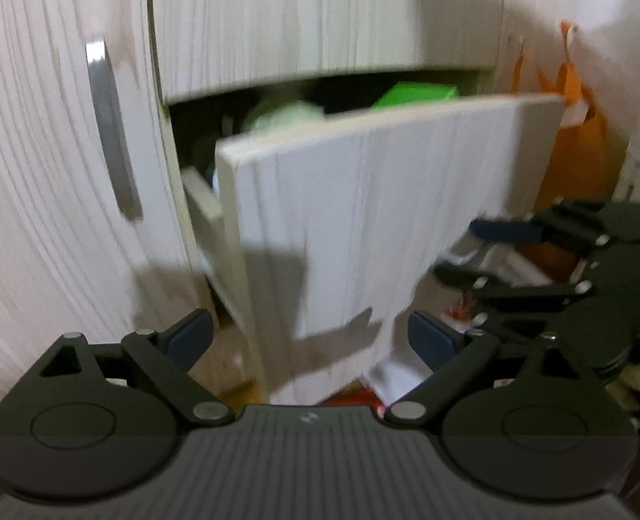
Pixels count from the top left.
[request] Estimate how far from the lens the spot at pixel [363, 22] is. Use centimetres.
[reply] 22.5 centimetres
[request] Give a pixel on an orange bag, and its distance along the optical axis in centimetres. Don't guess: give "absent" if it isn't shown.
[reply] [574, 137], 29.3 centimetres
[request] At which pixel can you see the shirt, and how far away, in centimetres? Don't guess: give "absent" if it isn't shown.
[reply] absent
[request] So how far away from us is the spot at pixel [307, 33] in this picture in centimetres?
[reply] 21.4 centimetres
